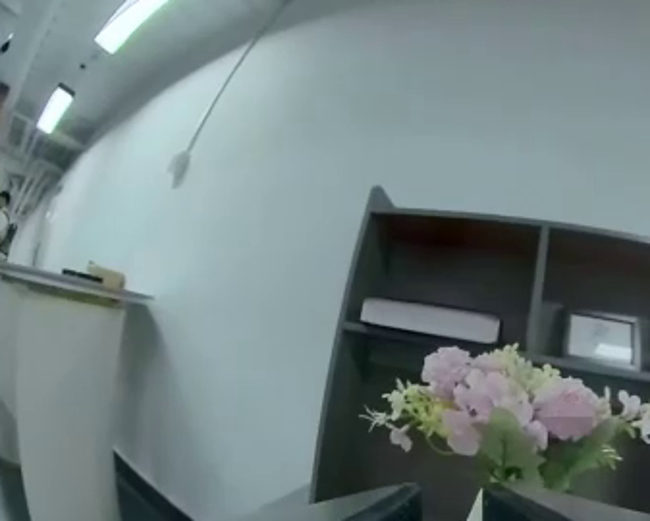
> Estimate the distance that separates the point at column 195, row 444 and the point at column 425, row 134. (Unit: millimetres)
~1122 millimetres
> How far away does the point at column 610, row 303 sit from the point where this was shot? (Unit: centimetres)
~36.3 centimetres
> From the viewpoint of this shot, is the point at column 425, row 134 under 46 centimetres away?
No
